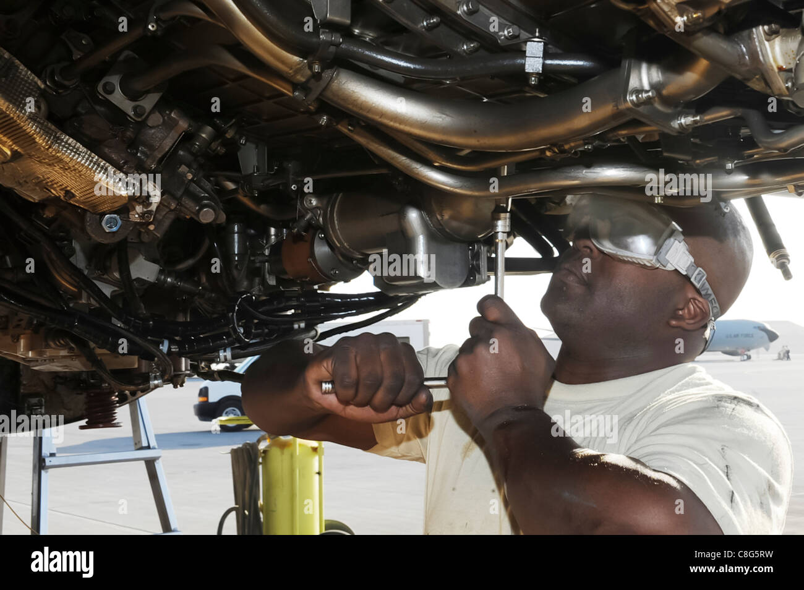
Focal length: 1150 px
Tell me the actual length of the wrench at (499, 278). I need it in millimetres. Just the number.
273
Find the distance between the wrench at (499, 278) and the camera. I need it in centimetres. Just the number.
114.3
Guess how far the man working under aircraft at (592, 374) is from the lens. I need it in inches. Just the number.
50.0
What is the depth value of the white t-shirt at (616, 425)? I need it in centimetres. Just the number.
118.7
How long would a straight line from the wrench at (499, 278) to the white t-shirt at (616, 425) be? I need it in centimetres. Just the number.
20.2
